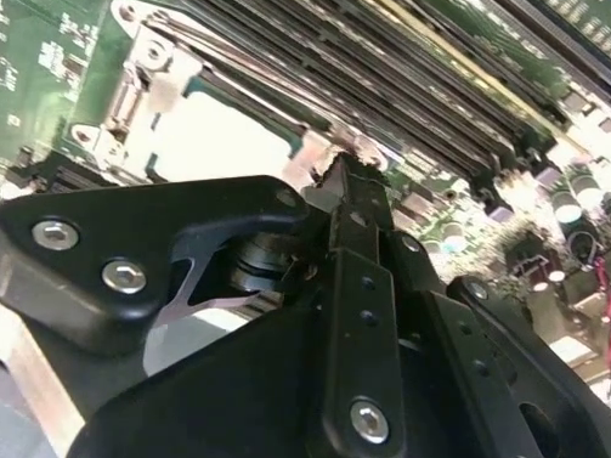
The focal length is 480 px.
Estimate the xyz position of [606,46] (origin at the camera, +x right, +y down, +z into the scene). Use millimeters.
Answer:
(87, -53, 134)

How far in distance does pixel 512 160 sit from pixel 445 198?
0.03m

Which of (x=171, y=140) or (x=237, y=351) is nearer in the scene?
(x=237, y=351)

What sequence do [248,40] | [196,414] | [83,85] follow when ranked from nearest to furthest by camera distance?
[196,414] → [248,40] → [83,85]

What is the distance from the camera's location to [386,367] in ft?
0.24

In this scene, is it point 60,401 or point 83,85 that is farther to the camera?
point 83,85

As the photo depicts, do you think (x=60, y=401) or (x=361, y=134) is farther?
(x=361, y=134)

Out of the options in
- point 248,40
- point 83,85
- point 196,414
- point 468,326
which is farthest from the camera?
point 83,85

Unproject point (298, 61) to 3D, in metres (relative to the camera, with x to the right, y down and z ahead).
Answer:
(-0.002, -0.052, 0.149)

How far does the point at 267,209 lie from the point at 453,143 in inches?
3.42

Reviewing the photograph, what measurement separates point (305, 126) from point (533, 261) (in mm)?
102

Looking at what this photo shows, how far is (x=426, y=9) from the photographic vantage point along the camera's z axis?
0.439 feet

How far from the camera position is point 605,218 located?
175mm

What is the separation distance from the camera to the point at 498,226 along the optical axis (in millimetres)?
186

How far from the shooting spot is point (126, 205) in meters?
0.08

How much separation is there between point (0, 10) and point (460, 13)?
144 millimetres

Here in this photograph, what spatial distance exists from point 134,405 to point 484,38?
13.3 centimetres

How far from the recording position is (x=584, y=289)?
188 millimetres

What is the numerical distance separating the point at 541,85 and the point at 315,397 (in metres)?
0.13

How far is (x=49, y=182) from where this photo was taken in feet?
0.62

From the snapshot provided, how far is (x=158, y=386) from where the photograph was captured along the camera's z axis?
0.06 m

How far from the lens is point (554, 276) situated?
7.23 inches

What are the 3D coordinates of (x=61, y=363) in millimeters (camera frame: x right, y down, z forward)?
(-33, 18, 67)
